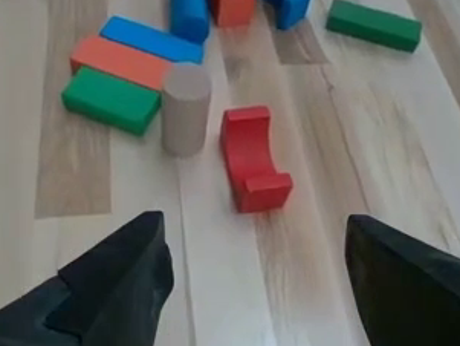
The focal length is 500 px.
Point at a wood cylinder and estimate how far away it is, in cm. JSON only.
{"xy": [185, 94], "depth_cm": 28.6}
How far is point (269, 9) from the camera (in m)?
0.420
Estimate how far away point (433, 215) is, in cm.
32.5
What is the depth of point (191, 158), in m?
0.333
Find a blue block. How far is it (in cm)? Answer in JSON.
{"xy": [124, 31], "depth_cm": 37.2}
